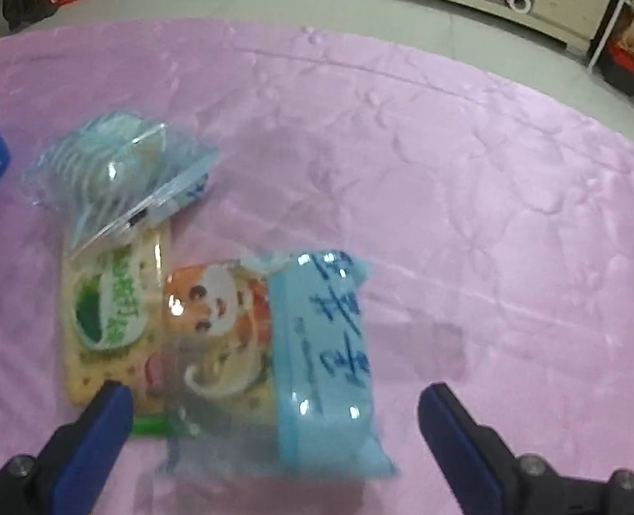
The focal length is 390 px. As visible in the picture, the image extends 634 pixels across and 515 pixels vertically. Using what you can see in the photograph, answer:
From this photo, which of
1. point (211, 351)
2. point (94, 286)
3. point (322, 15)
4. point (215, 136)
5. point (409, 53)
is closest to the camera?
point (211, 351)

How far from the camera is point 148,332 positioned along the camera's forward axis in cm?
13.7

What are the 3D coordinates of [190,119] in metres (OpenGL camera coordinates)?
(-0.073, 0.083, -0.207)

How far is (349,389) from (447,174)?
0.130 meters

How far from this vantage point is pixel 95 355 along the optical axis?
0.431 feet

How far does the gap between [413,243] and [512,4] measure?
4.506 feet

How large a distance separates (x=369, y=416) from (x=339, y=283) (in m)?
0.046

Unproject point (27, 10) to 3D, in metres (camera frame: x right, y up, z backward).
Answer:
(-1.282, 1.195, -1.103)

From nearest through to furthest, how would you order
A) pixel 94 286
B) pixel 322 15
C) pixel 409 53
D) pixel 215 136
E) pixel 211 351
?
pixel 211 351 → pixel 94 286 → pixel 215 136 → pixel 409 53 → pixel 322 15

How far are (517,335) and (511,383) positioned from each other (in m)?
0.023

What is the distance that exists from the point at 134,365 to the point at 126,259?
1.88 inches

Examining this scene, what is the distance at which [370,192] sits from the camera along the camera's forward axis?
7.28 inches

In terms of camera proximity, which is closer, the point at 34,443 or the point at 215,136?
the point at 34,443

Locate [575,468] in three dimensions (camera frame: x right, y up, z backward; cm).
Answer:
(12.3, -9.3, -12.6)

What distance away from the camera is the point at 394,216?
7.06 inches

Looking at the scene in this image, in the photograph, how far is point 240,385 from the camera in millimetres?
115

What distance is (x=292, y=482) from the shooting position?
12.6cm

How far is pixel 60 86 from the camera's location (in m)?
0.232

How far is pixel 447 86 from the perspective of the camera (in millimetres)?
227

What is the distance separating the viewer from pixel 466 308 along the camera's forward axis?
0.523 ft

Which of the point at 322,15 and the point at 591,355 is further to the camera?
the point at 322,15

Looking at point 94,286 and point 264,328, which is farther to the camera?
point 94,286

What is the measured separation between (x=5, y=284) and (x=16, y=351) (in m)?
0.042
